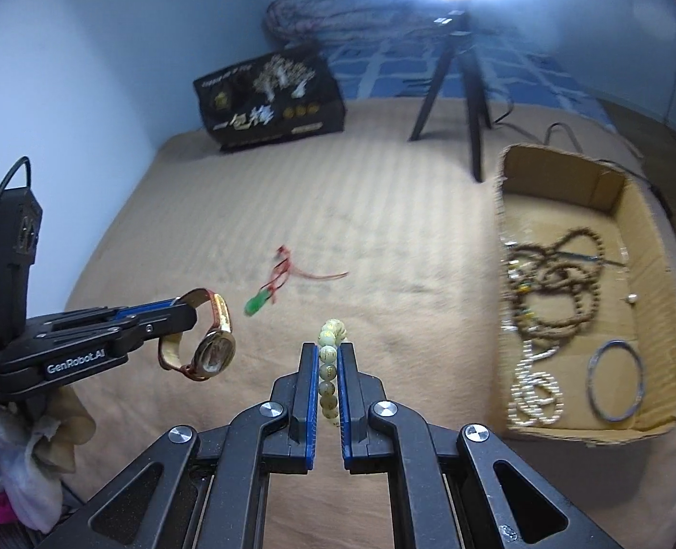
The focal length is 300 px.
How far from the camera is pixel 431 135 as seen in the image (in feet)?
1.236

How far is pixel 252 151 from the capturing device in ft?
1.515

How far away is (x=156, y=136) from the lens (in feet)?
1.831

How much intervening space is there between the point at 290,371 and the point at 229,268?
14.8cm

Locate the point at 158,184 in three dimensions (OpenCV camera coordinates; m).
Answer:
(-0.359, -0.181, 0.497)

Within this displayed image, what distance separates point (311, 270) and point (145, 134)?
22.91 inches

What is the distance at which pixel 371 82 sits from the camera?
55.5 cm

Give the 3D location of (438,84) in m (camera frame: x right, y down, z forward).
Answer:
(0.127, -0.236, 0.297)

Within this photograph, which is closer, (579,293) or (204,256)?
(579,293)

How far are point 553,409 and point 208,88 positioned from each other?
1.976 ft

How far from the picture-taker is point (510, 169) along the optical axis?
0.846 feet

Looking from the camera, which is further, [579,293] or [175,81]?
[175,81]

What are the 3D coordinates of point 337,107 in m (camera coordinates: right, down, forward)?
(0.001, -0.255, 0.401)

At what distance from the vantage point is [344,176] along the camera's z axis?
1.191 feet

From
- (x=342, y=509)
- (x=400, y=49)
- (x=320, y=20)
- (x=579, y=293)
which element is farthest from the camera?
(x=320, y=20)

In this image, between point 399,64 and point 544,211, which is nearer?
point 544,211

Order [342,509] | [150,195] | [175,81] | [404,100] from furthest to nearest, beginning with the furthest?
[175,81] → [150,195] → [404,100] → [342,509]

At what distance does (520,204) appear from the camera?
26.6 centimetres

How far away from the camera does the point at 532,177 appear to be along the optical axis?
25.4cm

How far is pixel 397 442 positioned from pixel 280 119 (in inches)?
18.47

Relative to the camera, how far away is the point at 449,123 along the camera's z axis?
0.386 metres

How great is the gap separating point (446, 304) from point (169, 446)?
0.228 meters

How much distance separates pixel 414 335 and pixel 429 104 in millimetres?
295
